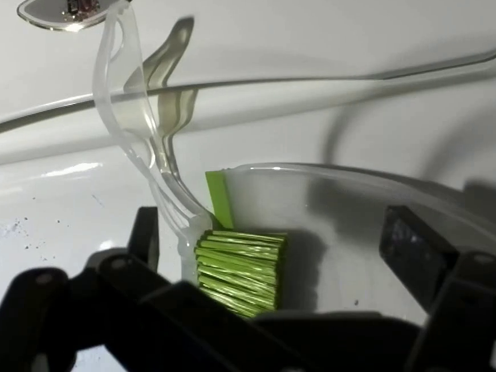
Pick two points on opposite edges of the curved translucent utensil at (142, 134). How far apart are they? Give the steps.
Physical size ≈ 17.1 cm
Edge pixels: (103, 31), (195, 271)
Size in pixels = √((195 - 103)² + (271 - 31)²) = 257 px
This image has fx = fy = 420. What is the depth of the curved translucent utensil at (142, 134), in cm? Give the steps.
Distance from the camera = focal length · physical size / size in pixels = 420 · 17.1 / 257 = 27.9 cm
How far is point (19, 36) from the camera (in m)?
0.296
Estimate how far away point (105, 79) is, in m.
0.276
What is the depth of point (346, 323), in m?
0.094
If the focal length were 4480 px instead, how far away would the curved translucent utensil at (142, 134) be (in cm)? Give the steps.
Distance from the camera = focal length · physical size / size in pixels = 4480 · 17.1 / 257 = 298.1 cm
